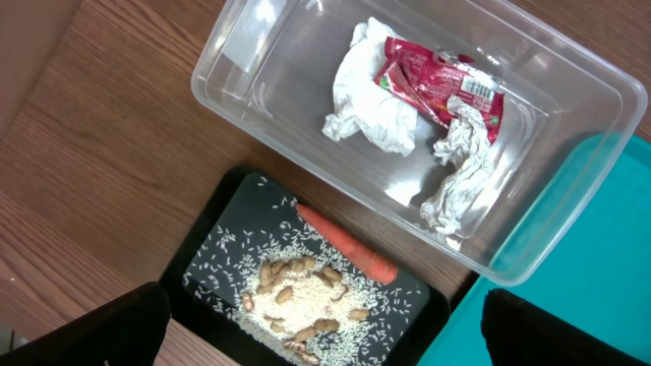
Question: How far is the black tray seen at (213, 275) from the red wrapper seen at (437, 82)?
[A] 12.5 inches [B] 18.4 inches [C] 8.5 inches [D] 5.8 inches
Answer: A

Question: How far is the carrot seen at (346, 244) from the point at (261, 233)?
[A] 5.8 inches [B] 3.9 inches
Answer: B

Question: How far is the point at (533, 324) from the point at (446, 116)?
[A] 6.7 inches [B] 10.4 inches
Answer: B

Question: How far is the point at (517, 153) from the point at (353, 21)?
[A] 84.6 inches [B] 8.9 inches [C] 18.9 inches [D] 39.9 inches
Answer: B

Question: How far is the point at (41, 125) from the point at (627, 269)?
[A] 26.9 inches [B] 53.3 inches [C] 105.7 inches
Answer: A

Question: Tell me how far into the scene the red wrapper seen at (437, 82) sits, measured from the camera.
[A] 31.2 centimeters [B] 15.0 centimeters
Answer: A

